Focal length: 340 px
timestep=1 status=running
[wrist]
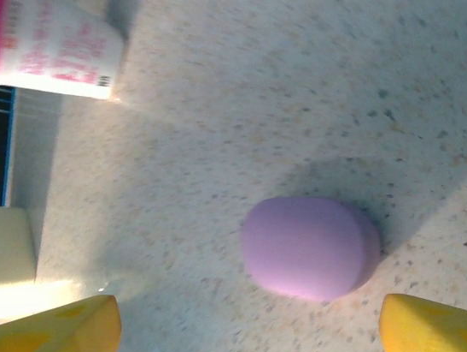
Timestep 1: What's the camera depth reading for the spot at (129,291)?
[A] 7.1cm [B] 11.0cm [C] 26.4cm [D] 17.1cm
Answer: C
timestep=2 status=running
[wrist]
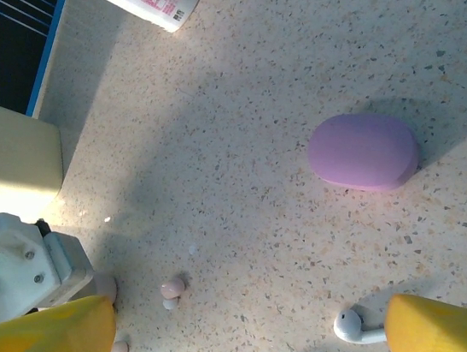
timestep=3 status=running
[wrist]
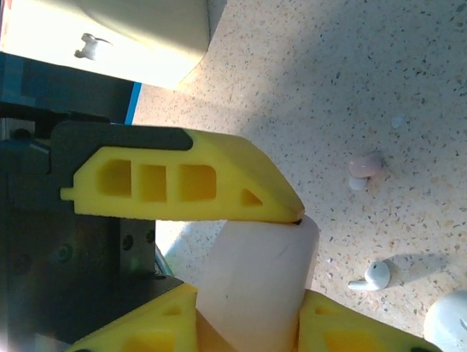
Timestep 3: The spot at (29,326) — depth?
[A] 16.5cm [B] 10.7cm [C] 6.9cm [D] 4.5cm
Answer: B
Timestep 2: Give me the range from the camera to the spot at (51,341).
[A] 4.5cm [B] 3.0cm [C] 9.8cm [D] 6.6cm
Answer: D
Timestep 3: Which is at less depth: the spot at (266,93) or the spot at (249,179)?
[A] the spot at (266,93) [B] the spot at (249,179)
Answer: B
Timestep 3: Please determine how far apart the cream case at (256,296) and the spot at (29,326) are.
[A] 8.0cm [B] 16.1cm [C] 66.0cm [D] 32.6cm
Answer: A
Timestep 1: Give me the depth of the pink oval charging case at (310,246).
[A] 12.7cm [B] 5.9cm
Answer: A
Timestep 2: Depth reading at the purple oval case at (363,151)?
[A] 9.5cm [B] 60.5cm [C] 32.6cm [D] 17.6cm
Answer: D
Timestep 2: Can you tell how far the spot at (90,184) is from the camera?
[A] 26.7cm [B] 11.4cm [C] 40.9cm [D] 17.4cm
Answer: C
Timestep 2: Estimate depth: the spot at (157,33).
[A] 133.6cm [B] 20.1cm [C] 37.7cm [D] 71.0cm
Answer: C
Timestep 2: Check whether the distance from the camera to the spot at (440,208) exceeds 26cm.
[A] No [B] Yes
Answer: A
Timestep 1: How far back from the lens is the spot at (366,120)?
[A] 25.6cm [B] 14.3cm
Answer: B
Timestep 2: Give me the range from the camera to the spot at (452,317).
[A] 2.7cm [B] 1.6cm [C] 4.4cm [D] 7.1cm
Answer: D
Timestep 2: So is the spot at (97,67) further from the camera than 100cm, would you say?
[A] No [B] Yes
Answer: A
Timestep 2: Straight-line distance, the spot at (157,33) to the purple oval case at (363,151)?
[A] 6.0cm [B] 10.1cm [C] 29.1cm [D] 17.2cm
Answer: C
